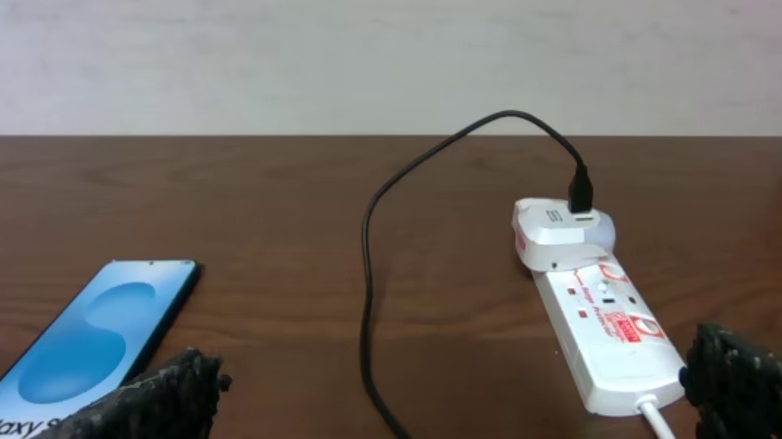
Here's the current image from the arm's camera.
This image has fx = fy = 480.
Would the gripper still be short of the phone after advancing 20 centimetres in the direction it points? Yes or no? no
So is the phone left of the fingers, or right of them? left
